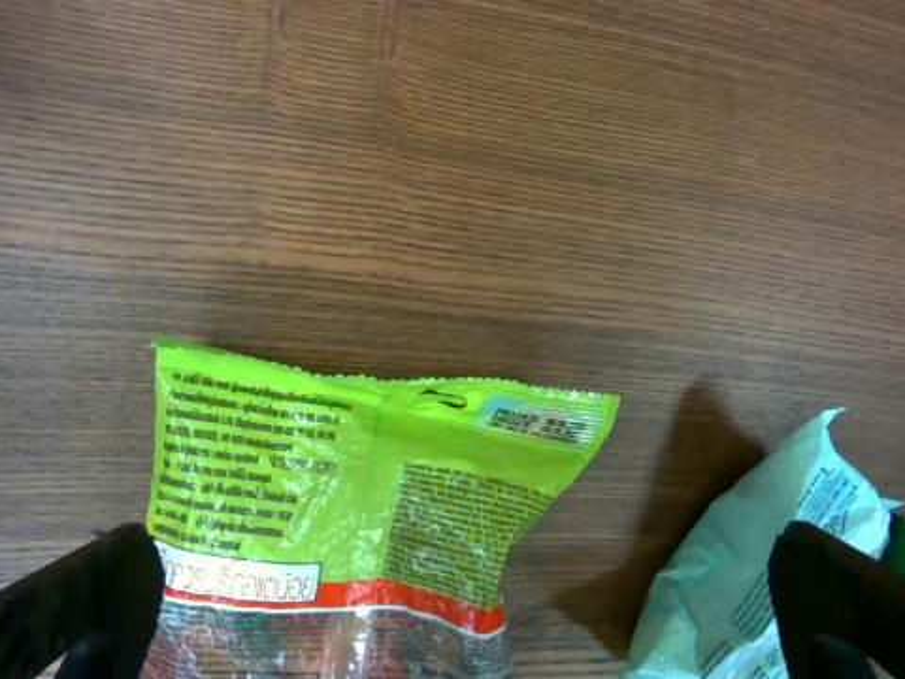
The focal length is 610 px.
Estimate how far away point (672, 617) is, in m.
0.22
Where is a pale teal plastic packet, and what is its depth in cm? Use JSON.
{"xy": [707, 629], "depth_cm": 21.5}
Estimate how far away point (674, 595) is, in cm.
22.4
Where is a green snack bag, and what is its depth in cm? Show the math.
Position in the image: (351, 491)
Opposite edges: (150, 507), (532, 523)
Size in pixels = √((532 − 150)² + (523 − 507)²) = 382 px
Real size ≈ 11.5 cm
Depth = focal length × real size ÷ size in pixels = 610 × 11.5 ÷ 382 = 18.4 cm
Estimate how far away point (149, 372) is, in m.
0.19
